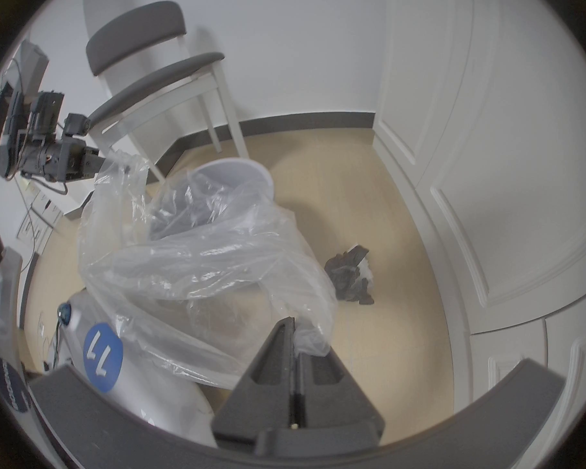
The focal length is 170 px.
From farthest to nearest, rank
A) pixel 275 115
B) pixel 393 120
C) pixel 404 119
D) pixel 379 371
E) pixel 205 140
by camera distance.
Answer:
1. pixel 205 140
2. pixel 275 115
3. pixel 393 120
4. pixel 404 119
5. pixel 379 371

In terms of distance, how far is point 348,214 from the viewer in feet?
1.615

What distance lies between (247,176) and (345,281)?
254mm

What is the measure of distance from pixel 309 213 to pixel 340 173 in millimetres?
224

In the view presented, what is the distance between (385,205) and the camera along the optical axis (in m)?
0.498

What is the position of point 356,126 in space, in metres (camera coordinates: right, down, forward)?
(0.351, -0.599, 0.794)

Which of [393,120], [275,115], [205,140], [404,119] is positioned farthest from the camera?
[205,140]

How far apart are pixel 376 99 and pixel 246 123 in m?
0.698

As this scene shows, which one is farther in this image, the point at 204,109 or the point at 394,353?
the point at 204,109

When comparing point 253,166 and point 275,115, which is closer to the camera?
point 253,166

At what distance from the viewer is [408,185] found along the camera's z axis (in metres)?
0.455

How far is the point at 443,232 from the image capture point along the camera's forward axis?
1.013 ft

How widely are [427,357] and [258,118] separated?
1.136 meters

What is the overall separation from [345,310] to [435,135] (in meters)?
0.470

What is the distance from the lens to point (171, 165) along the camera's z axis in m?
0.767

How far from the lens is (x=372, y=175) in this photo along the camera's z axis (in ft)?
1.907

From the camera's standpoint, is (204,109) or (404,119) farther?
(204,109)

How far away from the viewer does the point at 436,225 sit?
13.08 inches

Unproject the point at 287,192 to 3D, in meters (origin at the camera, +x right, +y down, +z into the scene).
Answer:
(-0.021, -0.143, 0.566)

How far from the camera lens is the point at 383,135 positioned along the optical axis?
54.2 centimetres

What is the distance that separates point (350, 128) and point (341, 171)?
41.9 centimetres

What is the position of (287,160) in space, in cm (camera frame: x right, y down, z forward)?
(-2.5, -31.6, 67.4)

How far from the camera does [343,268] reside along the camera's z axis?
0.830ft
